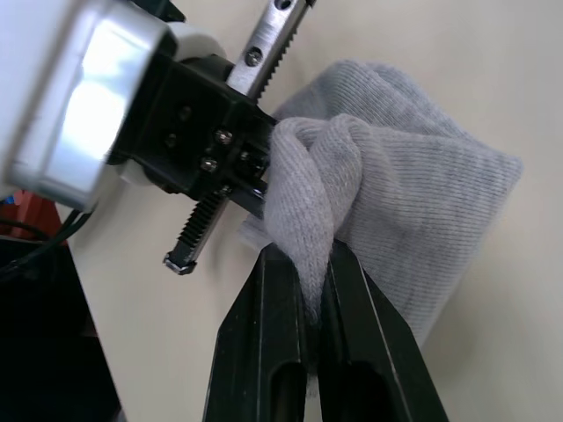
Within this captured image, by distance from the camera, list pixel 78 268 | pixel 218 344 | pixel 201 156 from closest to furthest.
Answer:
pixel 218 344 → pixel 201 156 → pixel 78 268

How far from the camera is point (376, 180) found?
8.7 cm

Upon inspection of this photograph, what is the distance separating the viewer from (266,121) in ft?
0.349

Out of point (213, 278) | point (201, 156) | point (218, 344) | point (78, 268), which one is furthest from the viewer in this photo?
point (78, 268)

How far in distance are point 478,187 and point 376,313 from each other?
49mm

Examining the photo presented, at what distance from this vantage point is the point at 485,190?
88 millimetres

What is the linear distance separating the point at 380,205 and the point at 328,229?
2.1cm

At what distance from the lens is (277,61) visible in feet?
0.362

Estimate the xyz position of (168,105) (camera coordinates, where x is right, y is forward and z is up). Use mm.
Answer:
(-29, 88, 27)

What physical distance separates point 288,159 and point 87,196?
0.045m

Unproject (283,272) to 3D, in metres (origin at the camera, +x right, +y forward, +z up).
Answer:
(0.001, 0.068, -0.013)

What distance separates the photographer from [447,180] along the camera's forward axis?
0.088 meters

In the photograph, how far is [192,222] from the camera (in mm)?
134

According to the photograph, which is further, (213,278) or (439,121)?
(213,278)

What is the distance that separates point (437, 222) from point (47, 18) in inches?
3.74

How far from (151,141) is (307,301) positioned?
0.185 feet

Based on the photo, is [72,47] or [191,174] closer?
[72,47]

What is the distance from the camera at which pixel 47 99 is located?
0.066 m

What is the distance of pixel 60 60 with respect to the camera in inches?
2.56

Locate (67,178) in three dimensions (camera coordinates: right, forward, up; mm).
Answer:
(-45, 72, 6)

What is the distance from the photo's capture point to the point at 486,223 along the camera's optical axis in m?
0.088

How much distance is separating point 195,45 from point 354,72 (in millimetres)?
51

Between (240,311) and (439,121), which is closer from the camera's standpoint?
(240,311)
